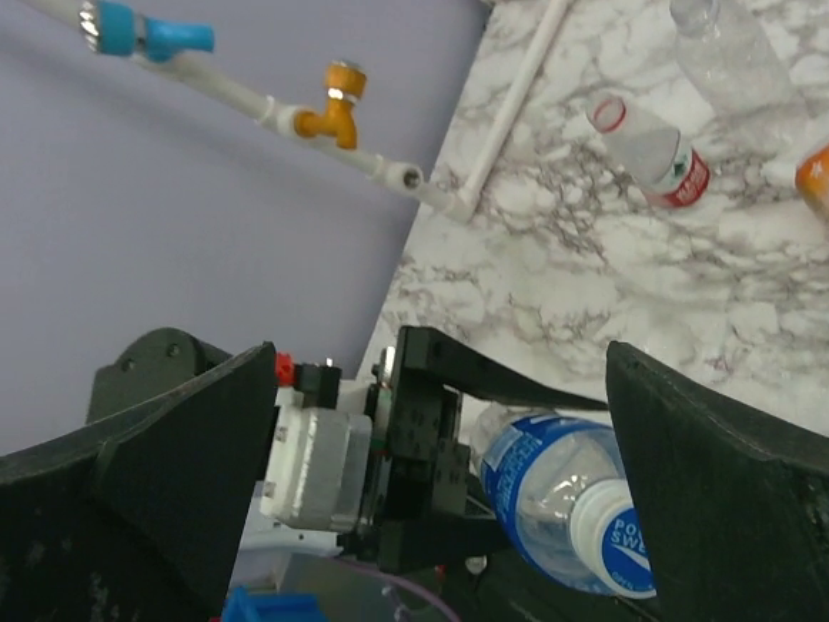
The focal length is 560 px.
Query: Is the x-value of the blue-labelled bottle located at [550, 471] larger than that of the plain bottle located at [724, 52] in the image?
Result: no
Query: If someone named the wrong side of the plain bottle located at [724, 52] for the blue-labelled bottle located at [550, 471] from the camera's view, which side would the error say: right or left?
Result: right
